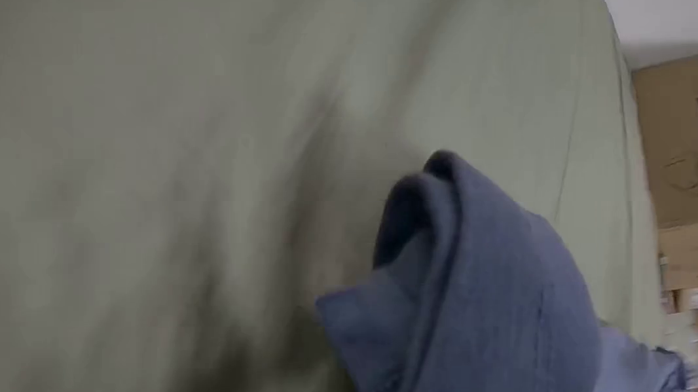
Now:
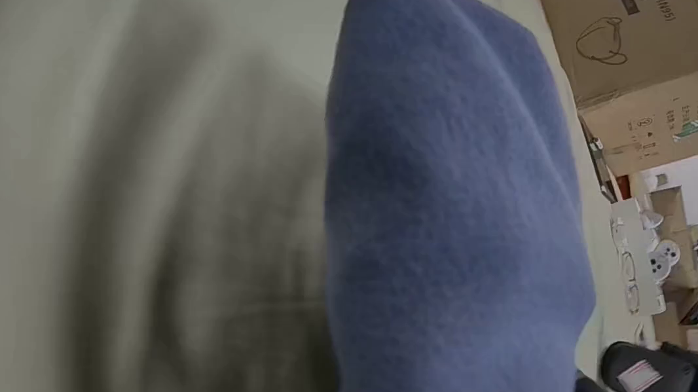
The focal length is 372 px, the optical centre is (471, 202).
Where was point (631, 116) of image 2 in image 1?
[696, 241]
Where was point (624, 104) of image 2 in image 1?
[693, 230]
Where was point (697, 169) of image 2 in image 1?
out of view
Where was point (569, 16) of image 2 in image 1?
[661, 142]
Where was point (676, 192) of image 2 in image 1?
out of view
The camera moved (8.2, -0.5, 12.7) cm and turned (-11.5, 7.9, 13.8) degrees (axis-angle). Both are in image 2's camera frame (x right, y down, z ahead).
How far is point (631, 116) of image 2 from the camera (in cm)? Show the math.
Match in image 1: (696, 241)
Lens distortion: too large to triangulate
Depth ≈ 80.9 cm
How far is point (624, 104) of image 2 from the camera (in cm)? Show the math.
Match in image 1: (693, 230)
Lens distortion: too large to triangulate
Depth ≈ 75.6 cm
